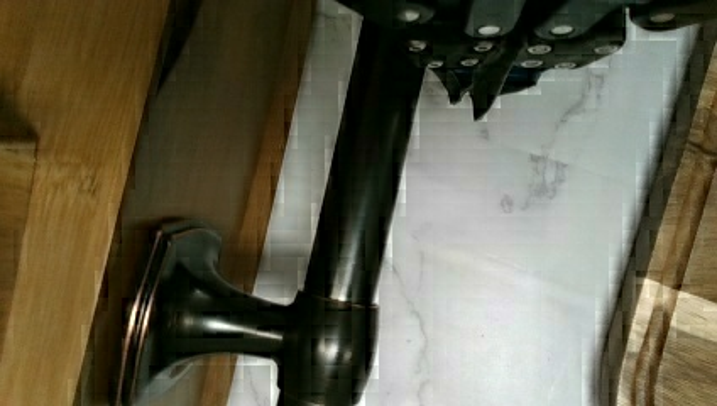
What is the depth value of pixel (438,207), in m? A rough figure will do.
0.23 m
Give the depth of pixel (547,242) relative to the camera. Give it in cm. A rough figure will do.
23 cm
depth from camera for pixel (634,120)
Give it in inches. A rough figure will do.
9 in
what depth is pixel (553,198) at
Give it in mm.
227 mm
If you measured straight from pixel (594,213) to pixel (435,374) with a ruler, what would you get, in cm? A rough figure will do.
10 cm
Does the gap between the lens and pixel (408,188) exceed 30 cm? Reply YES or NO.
NO
